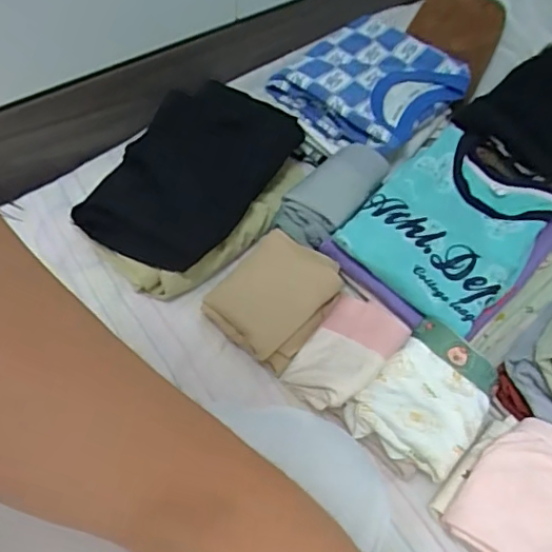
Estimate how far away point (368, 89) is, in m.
0.65
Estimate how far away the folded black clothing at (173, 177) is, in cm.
58.7
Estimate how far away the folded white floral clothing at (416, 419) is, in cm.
46.8
